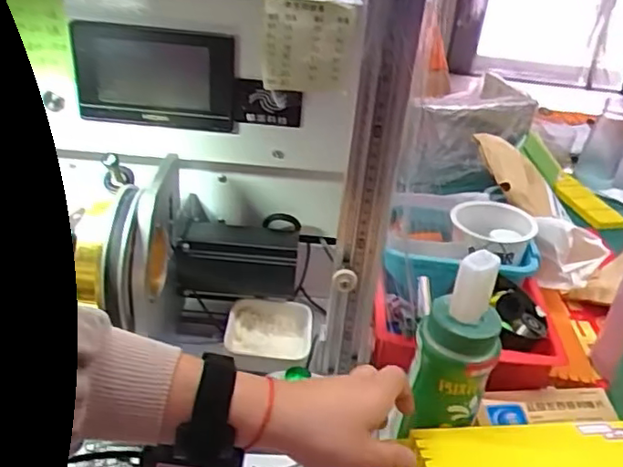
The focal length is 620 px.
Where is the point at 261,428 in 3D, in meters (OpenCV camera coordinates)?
(-0.031, 0.119, 0.377)

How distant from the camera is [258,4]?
511mm

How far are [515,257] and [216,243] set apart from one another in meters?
0.32

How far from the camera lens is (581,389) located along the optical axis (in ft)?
1.93

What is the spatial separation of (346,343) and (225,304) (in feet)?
0.50

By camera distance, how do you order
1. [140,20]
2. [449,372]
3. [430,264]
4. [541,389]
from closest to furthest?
1. [449,372]
2. [140,20]
3. [541,389]
4. [430,264]

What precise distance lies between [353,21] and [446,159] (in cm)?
54.7

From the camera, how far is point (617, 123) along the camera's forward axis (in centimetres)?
110.5

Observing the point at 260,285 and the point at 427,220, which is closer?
the point at 260,285

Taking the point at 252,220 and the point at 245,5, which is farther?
the point at 252,220

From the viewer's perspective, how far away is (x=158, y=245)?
51.3cm

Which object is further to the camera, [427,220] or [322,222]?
[427,220]

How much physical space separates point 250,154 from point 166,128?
79 millimetres

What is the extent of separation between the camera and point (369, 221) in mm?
510

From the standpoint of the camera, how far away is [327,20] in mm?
517

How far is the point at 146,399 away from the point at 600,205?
33.99 inches

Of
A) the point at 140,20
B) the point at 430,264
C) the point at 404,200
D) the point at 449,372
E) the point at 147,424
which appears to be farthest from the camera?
the point at 404,200

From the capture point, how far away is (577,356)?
2.270 feet

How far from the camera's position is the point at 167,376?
375 mm

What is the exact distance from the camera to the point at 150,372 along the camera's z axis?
37.3cm

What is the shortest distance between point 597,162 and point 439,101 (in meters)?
0.39

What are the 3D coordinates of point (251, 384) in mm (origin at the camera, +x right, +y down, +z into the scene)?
(-38, 94, 388)

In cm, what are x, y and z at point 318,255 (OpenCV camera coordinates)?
(0.8, 2.4, 67.9)
